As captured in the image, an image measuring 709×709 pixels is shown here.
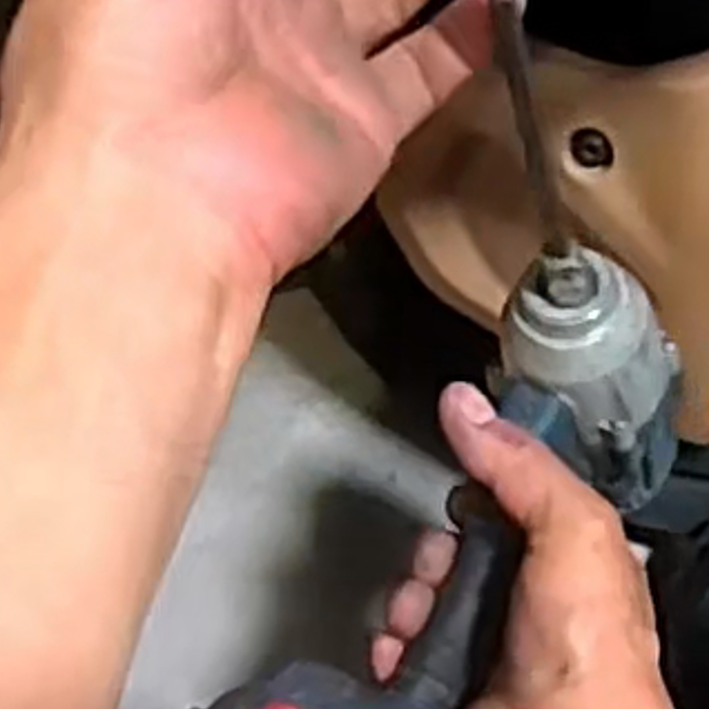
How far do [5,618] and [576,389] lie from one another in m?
0.236

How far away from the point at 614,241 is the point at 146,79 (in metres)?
0.268

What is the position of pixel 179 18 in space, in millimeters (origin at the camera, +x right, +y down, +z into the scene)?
(-37, -72, 316)

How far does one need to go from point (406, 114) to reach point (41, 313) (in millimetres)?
131

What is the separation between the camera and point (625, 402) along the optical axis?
477mm

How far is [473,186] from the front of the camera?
597 millimetres

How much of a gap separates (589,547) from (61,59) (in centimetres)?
22.0

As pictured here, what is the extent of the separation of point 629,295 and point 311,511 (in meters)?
0.418

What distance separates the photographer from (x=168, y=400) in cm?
31.2

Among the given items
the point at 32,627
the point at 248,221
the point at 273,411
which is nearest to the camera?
the point at 32,627

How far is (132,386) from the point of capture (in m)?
0.307

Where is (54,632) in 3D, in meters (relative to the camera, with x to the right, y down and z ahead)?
(-0.062, 0.058, 0.295)

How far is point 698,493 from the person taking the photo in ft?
2.447

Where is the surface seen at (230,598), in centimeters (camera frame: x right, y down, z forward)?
(-7.3, 14.5, 83.8)

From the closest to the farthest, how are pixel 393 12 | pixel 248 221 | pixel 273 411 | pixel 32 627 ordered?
1. pixel 32 627
2. pixel 248 221
3. pixel 393 12
4. pixel 273 411

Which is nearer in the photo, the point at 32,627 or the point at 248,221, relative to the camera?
the point at 32,627

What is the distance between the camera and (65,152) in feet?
1.017

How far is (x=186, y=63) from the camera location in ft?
1.039

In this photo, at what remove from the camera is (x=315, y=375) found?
2.879 ft

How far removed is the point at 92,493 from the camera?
0.300m

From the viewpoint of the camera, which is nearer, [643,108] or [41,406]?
[41,406]

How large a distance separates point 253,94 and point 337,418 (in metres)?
0.540
